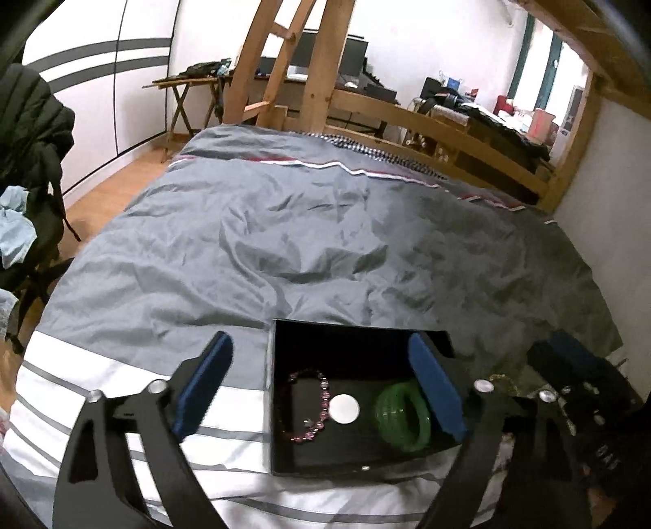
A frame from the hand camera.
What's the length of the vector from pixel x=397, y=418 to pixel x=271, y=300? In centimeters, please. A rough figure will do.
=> ~19 centimeters.
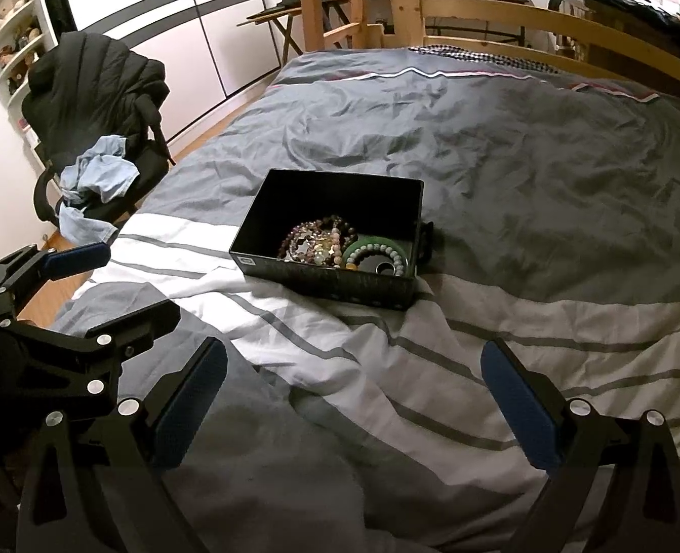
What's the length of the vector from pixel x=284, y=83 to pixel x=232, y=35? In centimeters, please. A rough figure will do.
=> ~189 centimeters.
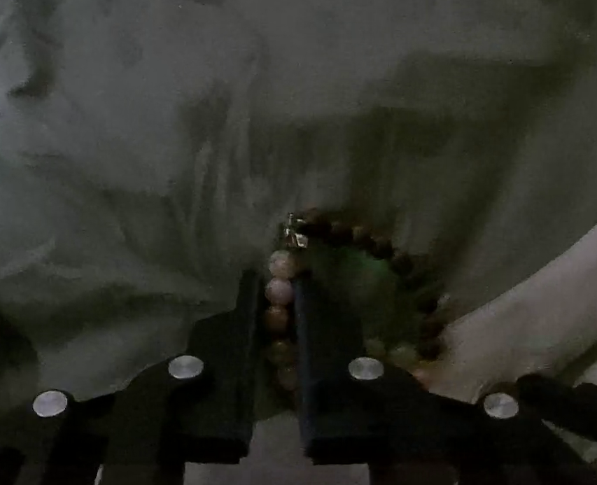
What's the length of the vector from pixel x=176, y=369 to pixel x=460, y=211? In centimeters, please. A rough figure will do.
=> ~11 centimeters.
